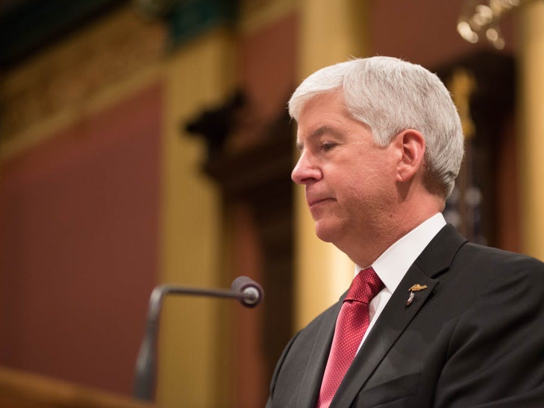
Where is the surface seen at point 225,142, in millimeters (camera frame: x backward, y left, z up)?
(-14440, 369, 487)

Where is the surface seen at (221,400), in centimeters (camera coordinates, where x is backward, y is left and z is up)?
(-1399, 39, -151)

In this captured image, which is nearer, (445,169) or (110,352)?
(445,169)

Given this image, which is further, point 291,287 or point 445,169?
point 291,287

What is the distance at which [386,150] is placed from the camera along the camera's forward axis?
339 cm

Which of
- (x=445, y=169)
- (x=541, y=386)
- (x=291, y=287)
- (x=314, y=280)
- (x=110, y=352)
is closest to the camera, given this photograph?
(x=541, y=386)

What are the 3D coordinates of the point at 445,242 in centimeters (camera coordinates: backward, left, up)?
(-334, -32, -7)

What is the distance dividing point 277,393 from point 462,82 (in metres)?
6.57

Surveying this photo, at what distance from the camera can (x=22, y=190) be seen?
20.0 meters

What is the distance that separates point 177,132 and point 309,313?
5.55 metres

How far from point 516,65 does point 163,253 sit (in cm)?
563

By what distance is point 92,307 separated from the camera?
17.1 m

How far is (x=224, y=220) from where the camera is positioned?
47.6 ft

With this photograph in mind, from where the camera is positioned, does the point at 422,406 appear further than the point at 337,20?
No

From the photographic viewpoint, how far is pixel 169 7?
614 inches

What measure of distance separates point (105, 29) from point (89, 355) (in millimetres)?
3367

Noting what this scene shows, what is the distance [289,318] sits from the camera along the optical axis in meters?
13.1

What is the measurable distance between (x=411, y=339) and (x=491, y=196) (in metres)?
7.50

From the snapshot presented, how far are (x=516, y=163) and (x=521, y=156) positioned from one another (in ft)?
5.39

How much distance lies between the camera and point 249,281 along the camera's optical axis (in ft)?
14.5

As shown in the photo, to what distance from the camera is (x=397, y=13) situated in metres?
12.2

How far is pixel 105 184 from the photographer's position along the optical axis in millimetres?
17292

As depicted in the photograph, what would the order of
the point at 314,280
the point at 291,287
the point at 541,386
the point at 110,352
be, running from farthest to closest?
the point at 110,352 → the point at 291,287 → the point at 314,280 → the point at 541,386
